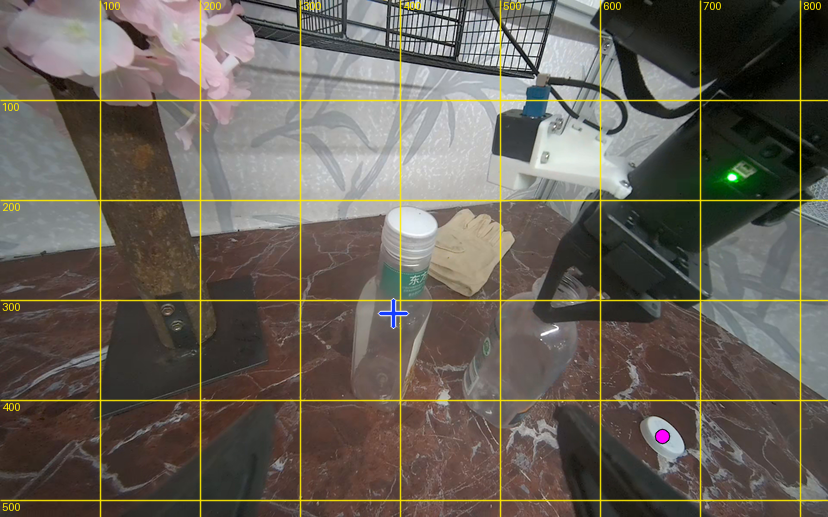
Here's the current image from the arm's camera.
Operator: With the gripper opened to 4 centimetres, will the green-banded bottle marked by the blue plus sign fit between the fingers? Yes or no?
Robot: no
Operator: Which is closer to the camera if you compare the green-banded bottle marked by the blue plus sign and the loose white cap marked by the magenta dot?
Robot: the green-banded bottle
